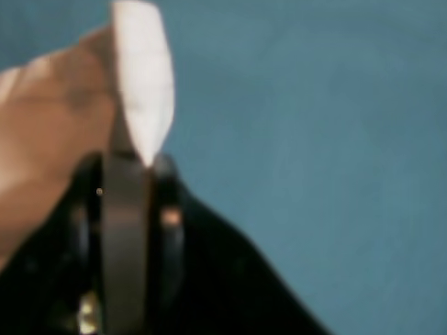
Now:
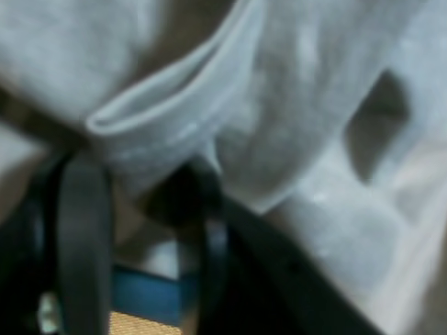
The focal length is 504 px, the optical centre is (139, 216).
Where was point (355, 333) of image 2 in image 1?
on the gripper
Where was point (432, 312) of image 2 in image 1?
out of view
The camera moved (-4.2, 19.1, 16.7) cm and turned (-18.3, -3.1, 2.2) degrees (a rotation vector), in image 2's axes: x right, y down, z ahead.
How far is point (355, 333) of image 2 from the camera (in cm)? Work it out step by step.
In image 1: it moves with the camera, so can't triangulate
Estimated depth ≈ 6.7 cm
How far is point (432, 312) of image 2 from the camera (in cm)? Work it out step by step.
In image 1: out of view, so can't triangulate
Estimated depth ≈ 12.0 cm
